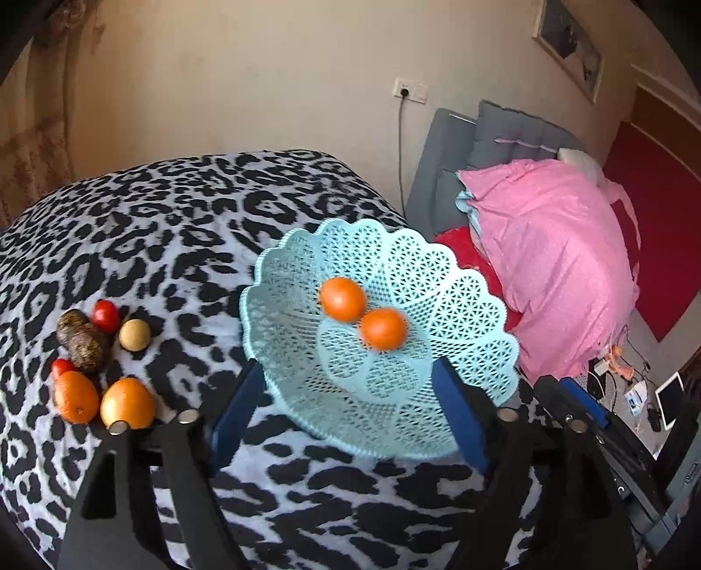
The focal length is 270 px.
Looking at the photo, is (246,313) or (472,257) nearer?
(246,313)

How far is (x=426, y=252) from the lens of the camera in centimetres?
26.9

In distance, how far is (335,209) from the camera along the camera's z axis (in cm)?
36.0

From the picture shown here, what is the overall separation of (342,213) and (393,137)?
1.03 meters

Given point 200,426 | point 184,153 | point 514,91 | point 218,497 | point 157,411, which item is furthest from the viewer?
point 514,91

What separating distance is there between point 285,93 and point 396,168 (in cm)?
66.3

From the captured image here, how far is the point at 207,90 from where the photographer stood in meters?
0.74

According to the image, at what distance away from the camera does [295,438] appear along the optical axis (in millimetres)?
162

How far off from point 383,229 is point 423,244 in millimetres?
45

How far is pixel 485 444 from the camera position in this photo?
0.207ft

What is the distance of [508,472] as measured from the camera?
0.05 metres

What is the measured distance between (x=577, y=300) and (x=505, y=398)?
2.573 feet

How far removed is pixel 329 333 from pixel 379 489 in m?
0.13

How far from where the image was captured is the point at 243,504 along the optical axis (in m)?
0.12

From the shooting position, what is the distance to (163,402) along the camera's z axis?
0.15 m

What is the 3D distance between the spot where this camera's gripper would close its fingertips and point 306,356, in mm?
81

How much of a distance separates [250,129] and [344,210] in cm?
88.4

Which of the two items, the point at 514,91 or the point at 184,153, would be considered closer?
the point at 184,153

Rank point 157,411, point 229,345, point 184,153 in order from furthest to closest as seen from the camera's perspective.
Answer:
1. point 184,153
2. point 229,345
3. point 157,411

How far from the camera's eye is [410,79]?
93.9cm

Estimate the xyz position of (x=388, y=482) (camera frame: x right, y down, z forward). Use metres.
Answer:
(0.029, 0.133, 0.151)

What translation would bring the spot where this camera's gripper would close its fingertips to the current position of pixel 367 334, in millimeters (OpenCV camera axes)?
(16, 1, 81)

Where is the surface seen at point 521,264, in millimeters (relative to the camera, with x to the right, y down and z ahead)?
(643, -94, 847)

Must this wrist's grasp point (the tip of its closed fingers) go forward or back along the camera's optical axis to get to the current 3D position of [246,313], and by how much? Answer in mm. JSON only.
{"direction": "forward", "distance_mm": 29}

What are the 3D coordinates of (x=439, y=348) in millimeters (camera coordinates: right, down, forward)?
(86, 55, 238)

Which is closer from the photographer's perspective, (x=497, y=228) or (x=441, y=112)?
(x=497, y=228)

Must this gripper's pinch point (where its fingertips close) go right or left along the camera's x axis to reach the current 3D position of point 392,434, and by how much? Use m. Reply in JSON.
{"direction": "right", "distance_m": 0.030}
